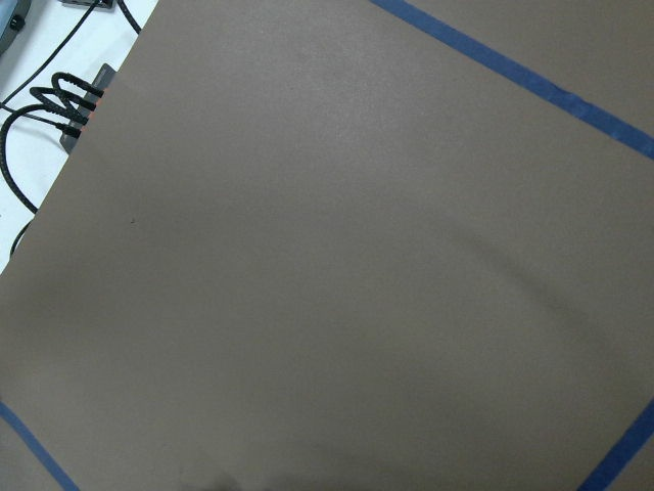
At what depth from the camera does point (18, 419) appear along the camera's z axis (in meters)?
0.361

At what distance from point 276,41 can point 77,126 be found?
0.261m

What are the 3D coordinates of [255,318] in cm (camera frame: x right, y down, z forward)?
(-4.7, 4.8, 30.6)

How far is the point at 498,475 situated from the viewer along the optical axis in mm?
255

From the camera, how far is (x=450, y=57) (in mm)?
278

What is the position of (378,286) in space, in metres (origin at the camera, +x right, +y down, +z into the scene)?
(0.030, 0.026, 0.283)

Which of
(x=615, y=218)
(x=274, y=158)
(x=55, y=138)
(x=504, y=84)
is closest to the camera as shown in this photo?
(x=615, y=218)

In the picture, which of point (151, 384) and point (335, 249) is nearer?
point (335, 249)

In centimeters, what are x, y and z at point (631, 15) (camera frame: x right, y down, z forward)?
(16.1, -12.1, 25.0)

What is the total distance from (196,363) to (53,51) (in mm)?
383

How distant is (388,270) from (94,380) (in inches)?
9.04

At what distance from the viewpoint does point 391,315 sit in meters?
0.279

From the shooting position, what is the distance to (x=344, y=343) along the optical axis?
0.940 feet

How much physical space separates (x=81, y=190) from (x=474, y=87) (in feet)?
0.944

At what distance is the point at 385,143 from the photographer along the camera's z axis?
0.287 m

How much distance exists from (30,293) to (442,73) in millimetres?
341

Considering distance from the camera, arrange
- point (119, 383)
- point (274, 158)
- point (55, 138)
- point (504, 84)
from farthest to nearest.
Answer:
point (55, 138), point (119, 383), point (274, 158), point (504, 84)

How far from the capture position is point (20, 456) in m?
0.359

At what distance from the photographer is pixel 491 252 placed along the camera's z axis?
26.5cm

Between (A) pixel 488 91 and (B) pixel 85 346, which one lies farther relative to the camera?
(B) pixel 85 346

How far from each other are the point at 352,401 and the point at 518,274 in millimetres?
121

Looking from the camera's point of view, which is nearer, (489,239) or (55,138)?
(489,239)

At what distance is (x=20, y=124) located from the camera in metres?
0.521
